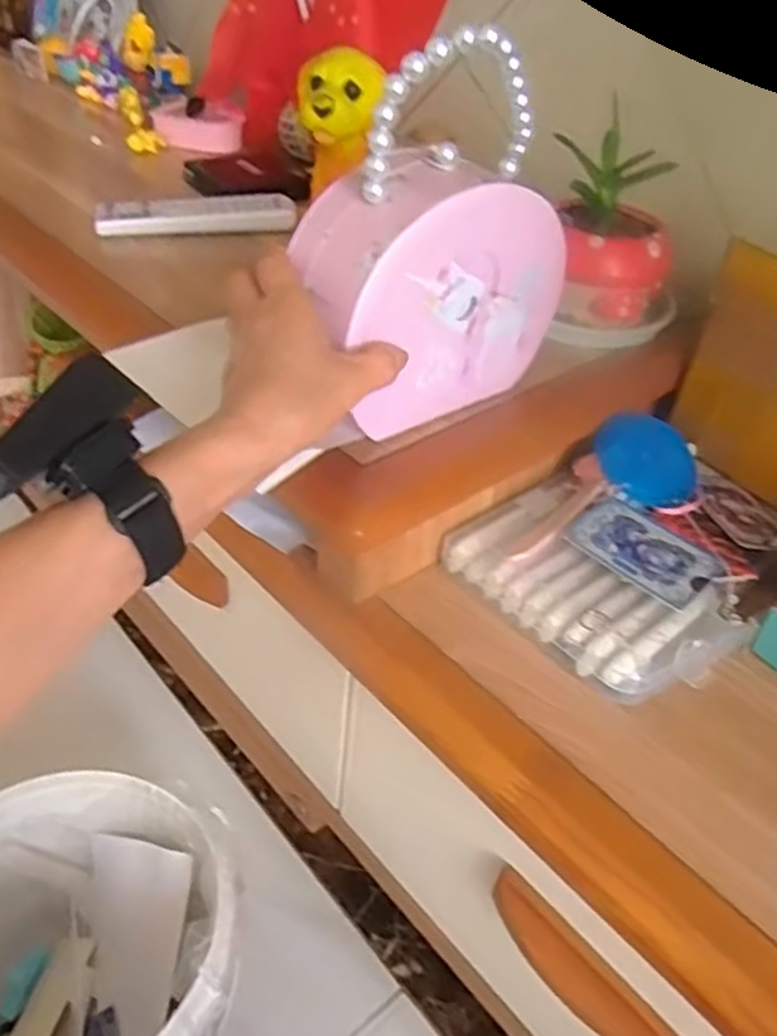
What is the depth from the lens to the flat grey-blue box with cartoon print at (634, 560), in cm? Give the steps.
Opposite edges: (580, 513), (702, 591)
Real size across the view: about 9.4 cm
Size in pixels = sqrt((702 - 580)^2 + (591 - 513)^2) = 145 px
Focal length: about 800 px
Distance = focal length * real size / size in pixels = 800 * 9.4 / 145 = 51.9 cm
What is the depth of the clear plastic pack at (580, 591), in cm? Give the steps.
Opposite edges: (501, 504), (709, 671)
Real size across the view: about 17.6 cm
Size in pixels = sqrt((709 - 501)^2 + (671 - 504)^2) = 267 px
Distance = focal length * real size / size in pixels = 800 * 17.6 / 267 = 52.7 cm
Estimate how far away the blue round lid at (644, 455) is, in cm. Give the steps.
Opposite edges: (596, 460), (695, 460)
Real size across the view: about 7.1 cm
Size in pixels = 695 - 596 = 99 px
Distance = focal length * real size / size in pixels = 800 * 7.1 / 99 = 57.4 cm
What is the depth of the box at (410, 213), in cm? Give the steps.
Opposite edges: (389, 75), (506, 390)
Real size across the view: about 20.2 cm
Size in pixels = sqrt((506 - 389)^2 + (390 - 75)^2) = 336 px
Distance = focal length * real size / size in pixels = 800 * 20.2 / 336 = 48.1 cm
